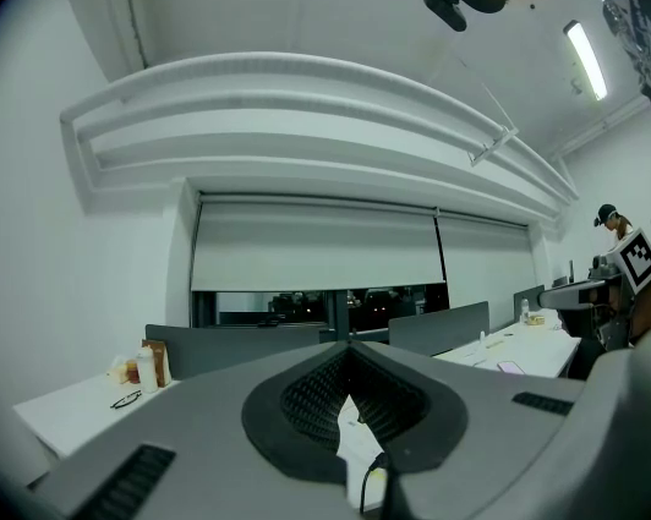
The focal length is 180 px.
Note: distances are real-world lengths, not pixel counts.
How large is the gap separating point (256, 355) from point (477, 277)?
67.77 inches

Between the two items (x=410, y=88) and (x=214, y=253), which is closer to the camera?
(x=410, y=88)

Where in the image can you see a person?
(618, 226)

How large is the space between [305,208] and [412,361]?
3.867 feet

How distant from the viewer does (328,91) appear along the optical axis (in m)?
1.062

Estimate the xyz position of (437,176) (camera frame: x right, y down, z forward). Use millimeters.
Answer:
(844, -638, 1177)

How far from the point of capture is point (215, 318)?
1.147m

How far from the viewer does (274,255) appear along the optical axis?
1.095 meters

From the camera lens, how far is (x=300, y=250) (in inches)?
44.18

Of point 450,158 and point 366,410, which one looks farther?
point 450,158

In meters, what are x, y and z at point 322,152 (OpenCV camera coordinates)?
(-0.029, -0.660, 1.034)

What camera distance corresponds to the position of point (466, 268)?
4.221 ft

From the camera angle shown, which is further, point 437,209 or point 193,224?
point 437,209

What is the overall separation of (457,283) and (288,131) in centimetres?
159.7

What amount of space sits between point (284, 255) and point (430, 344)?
37.82 inches

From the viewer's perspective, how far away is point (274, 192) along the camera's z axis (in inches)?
44.37

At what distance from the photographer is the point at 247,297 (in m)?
1.149

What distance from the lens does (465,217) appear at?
53.64 inches
